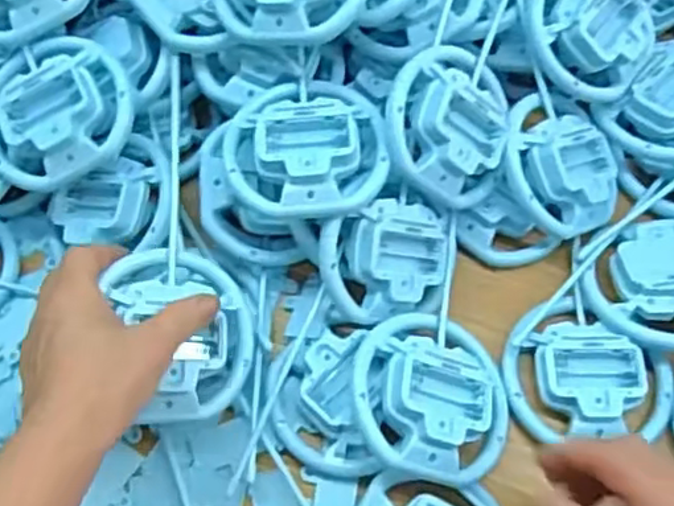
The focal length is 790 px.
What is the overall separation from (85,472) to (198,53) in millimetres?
290

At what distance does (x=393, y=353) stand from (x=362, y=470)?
75 millimetres

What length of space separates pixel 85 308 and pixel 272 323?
152mm

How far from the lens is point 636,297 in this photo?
507mm

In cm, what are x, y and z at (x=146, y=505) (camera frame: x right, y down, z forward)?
(-11.6, 15.2, 49.3)

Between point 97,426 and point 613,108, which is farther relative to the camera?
point 613,108

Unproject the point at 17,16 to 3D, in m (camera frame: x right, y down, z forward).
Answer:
(-0.213, -0.158, 0.515)

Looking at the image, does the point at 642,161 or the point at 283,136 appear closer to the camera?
the point at 283,136

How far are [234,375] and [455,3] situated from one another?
0.286m

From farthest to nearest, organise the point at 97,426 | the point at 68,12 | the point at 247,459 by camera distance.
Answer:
the point at 68,12, the point at 247,459, the point at 97,426

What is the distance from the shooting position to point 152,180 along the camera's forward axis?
1.729ft

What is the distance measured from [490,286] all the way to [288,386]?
155 millimetres

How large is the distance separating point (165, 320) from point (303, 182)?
11.5 cm

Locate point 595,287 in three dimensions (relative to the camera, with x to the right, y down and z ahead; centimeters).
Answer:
(17.1, 2.2, 52.3)

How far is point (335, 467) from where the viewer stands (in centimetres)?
49.0

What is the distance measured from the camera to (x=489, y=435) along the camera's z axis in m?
0.493

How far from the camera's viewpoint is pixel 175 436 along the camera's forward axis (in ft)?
1.650

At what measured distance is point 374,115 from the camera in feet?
1.665

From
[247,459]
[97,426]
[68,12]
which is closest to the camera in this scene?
[97,426]

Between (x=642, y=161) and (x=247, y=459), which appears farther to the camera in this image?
(x=642, y=161)

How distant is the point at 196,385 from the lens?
46.0 cm

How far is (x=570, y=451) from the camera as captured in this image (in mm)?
395

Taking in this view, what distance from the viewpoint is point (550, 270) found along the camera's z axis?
0.552 m
